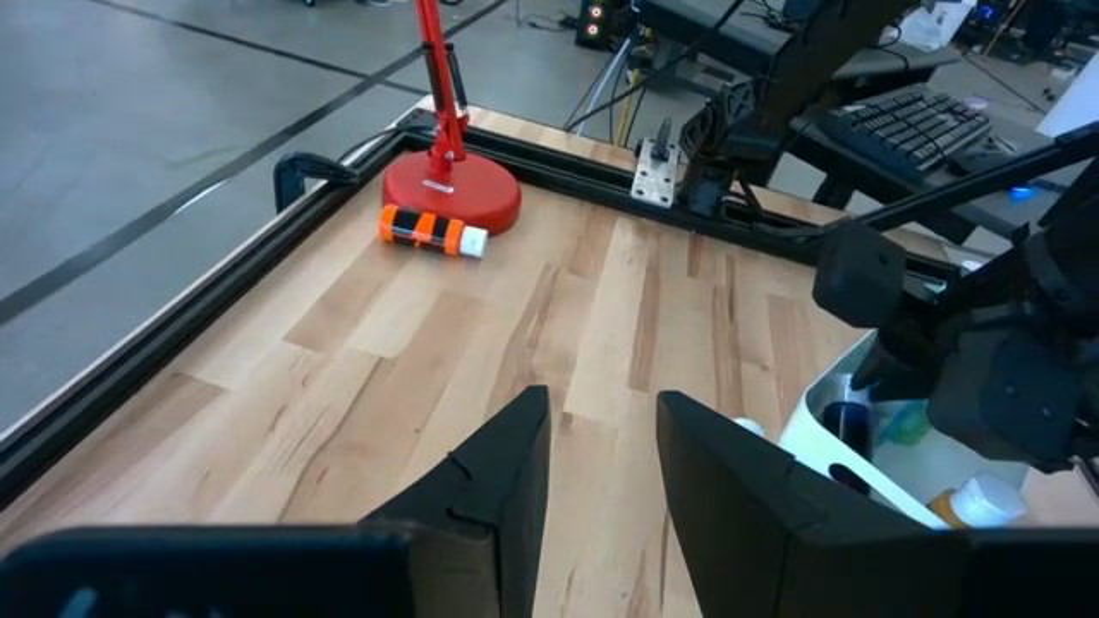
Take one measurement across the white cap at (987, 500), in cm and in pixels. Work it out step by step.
True span ≈ 3.5 cm
Endpoints: (957, 516), (1014, 487)
Apparent span = √((1014 - 957)² + (516 - 487)²) = 64 px
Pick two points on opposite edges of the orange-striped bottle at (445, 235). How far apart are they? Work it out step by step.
True span ≈ 10.0 cm
Endpoints: (379, 220), (485, 244)
Apparent span = √((485 - 379)² + (244 - 220)²) = 109 px
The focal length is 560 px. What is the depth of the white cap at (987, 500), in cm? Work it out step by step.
Depth = focal length · true span / apparent span = 560 · 3.5 / 64 = 30.6 cm
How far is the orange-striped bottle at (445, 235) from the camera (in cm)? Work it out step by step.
Depth = focal length · true span / apparent span = 560 · 10.0 / 109 = 51.4 cm
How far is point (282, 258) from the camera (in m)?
0.48
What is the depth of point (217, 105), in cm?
233.3
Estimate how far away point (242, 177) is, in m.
1.98
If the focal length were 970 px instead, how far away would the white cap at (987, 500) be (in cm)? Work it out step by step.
Depth = focal length · true span / apparent span = 970 · 3.5 / 64 = 53.0 cm
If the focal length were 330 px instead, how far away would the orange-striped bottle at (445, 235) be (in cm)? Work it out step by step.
Depth = focal length · true span / apparent span = 330 · 10.0 / 109 = 30.3 cm
